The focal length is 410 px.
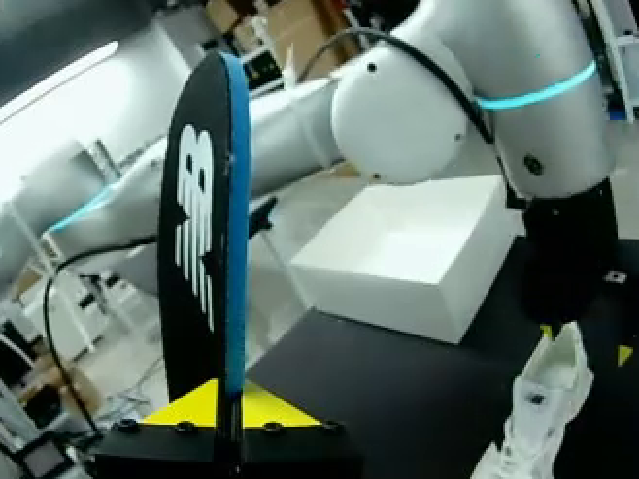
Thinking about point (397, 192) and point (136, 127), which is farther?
point (136, 127)

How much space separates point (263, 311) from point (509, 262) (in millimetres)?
2065

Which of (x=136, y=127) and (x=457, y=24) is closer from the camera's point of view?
(x=457, y=24)

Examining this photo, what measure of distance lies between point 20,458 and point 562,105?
2.148 metres

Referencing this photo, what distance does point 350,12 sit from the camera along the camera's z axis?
10.254ft

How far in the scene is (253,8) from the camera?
14.022 feet

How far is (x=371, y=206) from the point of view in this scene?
3.004 ft

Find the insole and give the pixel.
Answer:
(206, 225)

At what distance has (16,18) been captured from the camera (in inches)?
117.57

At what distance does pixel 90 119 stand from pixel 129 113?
46.2 cm

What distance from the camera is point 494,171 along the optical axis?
8.553 feet

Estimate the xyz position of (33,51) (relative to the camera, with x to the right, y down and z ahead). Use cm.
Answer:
(-308.7, -217.3, 343.8)

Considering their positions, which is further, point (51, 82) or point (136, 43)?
point (136, 43)

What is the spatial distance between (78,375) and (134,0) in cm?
439.4

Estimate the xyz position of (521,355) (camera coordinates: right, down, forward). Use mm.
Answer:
(323, 176, 572)

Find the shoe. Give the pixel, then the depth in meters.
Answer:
(531, 448), 0.350 meters

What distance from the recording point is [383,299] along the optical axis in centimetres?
72.5

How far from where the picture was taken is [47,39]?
3515 mm

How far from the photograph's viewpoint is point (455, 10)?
0.225 meters
